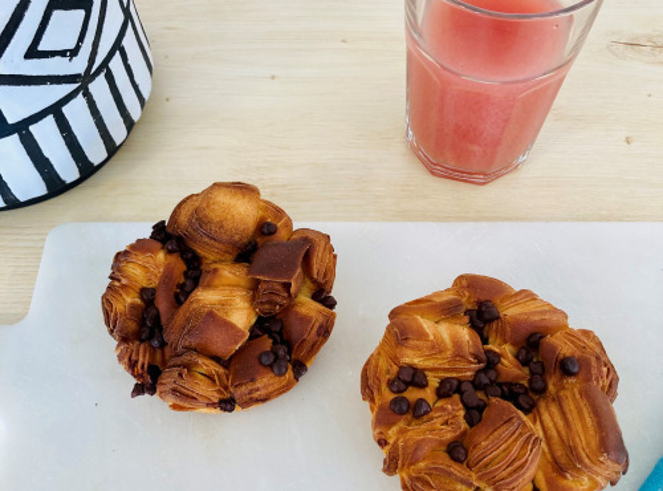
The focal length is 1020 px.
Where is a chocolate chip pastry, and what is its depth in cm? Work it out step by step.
Position in the image: (222, 303)
Edge pixels: (126, 369), (322, 234)
Span in pixels = sqrt((322 - 126)^2 + (369 - 234)^2) = 238 px
True span: about 10.4 cm
Distance = focal length * true span / span in pixels = 1020 * 10.4 / 238 = 44.6 cm
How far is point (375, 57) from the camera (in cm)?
58.4
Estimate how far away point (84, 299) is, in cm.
49.9
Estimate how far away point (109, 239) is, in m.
0.514
